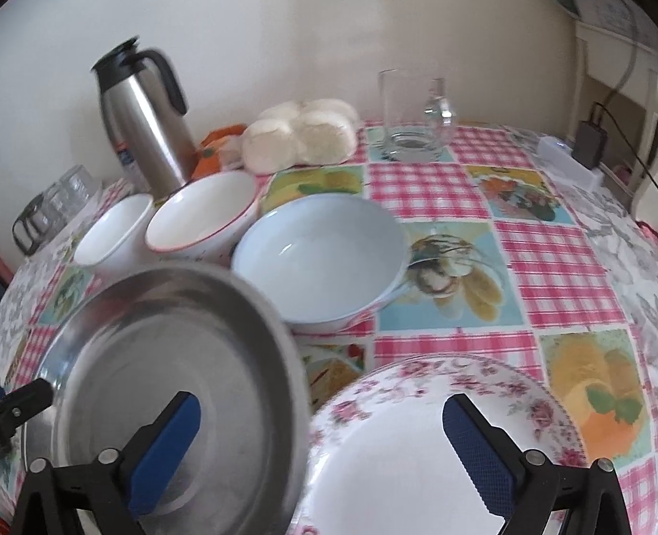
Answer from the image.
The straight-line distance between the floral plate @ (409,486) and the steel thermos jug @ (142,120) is 51.1 centimetres.
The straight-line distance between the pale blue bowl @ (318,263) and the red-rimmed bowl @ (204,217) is 15.3 centimetres.
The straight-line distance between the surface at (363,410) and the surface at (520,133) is 53.4 centimetres.
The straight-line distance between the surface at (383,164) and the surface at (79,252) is 38.8 centimetres.
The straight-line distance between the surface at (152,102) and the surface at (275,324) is 40.5 centimetres.
